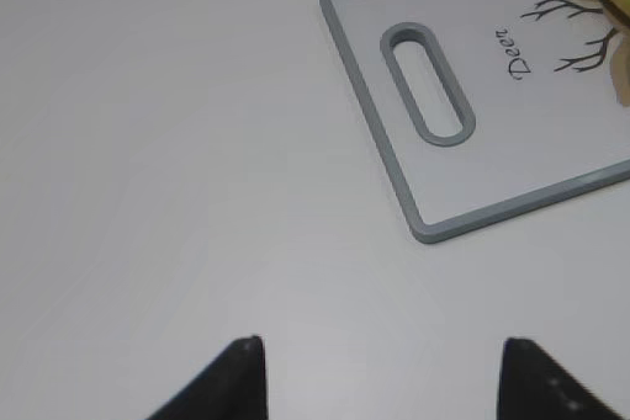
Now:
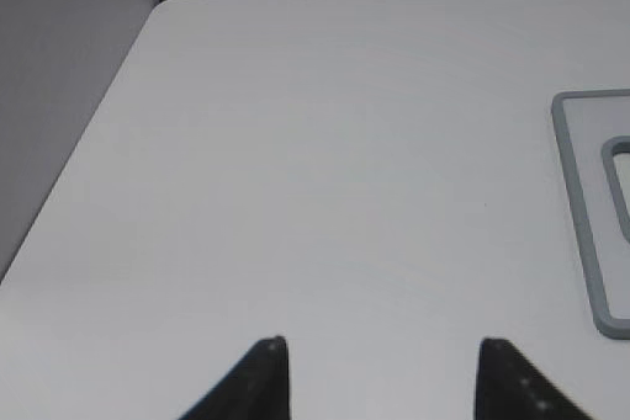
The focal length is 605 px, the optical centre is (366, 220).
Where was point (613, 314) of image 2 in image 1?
[425, 221]
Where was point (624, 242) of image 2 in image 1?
[421, 141]
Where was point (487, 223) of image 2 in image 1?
[286, 158]
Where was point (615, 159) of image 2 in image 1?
[395, 52]
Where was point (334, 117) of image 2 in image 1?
[82, 75]
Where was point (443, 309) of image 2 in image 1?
[264, 267]
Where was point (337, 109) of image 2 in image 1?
[82, 64]
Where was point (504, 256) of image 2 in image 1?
[312, 190]
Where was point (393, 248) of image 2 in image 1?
[194, 215]
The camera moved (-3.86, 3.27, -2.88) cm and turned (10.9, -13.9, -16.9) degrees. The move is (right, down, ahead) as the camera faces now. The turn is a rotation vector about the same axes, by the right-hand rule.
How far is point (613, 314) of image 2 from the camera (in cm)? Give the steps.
Same point in image 1: (425, 221)
Lens distortion: small
Without the rotation = (425, 221) rotated by (-10.9, 13.9, 16.9) degrees = (560, 381)
Disparity in y = 381 − 314 = 67 px
Pixels from centre = 381 − 220 = 161 px
Depth = (focal length × move down − pixels from centre × move ahead) / disparity = (605 × 3.27 − 161 × (-2.88)) / 67 = (1978.35 − (-463.68)) / 67 = 2442.03 / 67 = 36.4 cm
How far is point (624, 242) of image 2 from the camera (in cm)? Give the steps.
Same point in image 1: (421, 141)
Lens distortion: small
Without the rotation = (421, 141) rotated by (-10.9, 13.9, 16.9) degrees = (578, 297)
Disparity in y = 297 − 242 = 55 px
Pixels from centre = 297 − 220 = 77 px
Depth = (focal length × move down − pixels from centre × move ahead) / disparity = (605 × 3.27 − 77 × (-2.88)) / 55 = (1978.35 − (-221.76)) / 55 = 2200.11 / 55 = 40.0 cm
